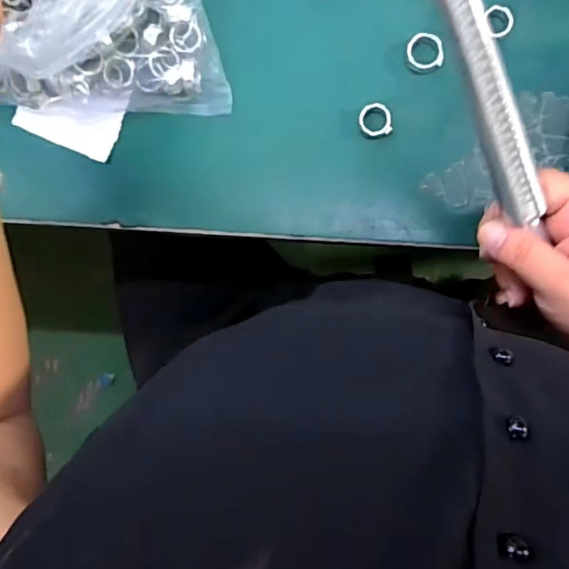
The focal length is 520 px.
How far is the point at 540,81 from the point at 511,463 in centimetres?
27.0

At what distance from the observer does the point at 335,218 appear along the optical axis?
0.35 meters

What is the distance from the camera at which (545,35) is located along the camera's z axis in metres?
0.35

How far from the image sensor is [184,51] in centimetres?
36.1

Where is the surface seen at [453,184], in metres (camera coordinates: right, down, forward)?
(0.115, -0.067, 0.348)

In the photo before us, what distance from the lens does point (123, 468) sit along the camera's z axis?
7.35 inches

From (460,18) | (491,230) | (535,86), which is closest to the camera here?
(460,18)

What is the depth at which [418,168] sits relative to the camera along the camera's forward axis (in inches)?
13.87

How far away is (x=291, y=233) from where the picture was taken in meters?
0.36

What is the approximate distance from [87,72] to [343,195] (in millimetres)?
184

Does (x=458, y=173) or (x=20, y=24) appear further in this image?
(x=458, y=173)

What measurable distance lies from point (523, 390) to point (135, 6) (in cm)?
33.1

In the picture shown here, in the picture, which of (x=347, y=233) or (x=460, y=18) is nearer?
(x=460, y=18)

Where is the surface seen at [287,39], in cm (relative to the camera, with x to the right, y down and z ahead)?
(0.4, -16.4, 36.5)

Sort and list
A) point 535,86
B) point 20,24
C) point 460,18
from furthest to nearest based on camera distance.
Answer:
point 535,86 → point 20,24 → point 460,18

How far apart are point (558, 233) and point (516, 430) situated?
133mm

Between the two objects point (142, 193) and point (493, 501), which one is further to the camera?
point (142, 193)

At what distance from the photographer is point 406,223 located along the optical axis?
1.150 ft

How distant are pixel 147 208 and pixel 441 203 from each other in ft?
0.66

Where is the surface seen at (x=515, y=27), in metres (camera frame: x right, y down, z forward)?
(0.154, -0.170, 0.350)

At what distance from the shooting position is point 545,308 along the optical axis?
27.3 cm

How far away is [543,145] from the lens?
344 mm

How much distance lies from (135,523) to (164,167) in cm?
26.2
